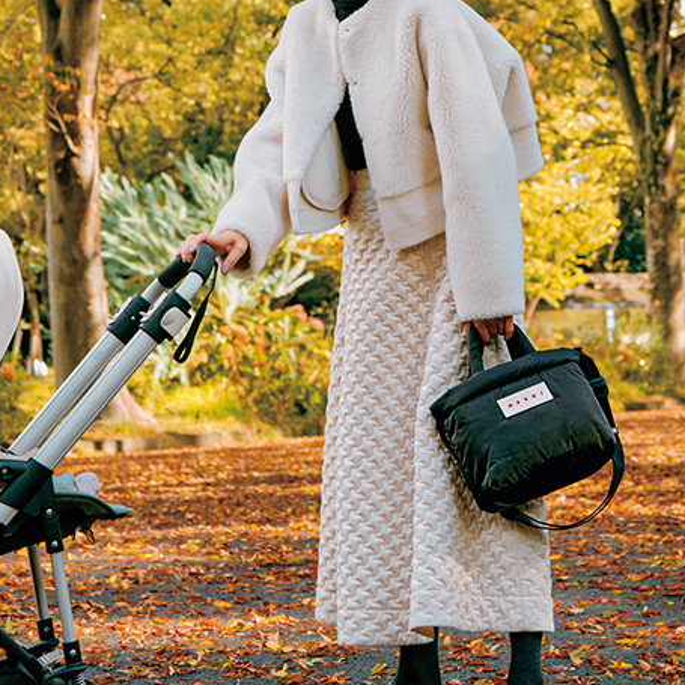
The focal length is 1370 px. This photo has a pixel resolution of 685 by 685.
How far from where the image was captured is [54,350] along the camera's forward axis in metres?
13.7

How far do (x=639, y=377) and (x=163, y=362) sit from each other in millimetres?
8940

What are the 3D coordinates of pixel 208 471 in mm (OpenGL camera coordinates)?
(-1114, -1076, -11454)

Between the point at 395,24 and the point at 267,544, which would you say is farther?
the point at 267,544

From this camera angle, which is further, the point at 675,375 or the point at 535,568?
the point at 675,375

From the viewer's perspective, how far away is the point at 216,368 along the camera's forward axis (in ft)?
54.1

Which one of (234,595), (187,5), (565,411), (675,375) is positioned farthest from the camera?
(187,5)

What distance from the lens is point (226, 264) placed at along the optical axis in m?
3.22

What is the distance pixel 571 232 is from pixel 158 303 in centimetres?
2678

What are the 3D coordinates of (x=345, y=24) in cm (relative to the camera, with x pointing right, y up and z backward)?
(1, 79, -336)

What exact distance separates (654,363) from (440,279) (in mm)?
19136

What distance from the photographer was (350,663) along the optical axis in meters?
4.31

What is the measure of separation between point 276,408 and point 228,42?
41.0ft

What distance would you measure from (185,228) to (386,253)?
14214 millimetres

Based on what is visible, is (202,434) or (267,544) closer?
(267,544)

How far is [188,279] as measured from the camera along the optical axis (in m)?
3.07

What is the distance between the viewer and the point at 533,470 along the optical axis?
2973mm

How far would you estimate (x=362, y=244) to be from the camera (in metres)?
3.45

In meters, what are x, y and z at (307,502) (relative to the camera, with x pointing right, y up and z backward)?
(-0.23, -1.06, -9.13)

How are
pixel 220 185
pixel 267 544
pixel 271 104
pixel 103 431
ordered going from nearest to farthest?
1. pixel 271 104
2. pixel 267 544
3. pixel 103 431
4. pixel 220 185

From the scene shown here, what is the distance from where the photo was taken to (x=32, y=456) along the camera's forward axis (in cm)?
296

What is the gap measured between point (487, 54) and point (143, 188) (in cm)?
1503

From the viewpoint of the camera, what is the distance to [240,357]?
53.3ft
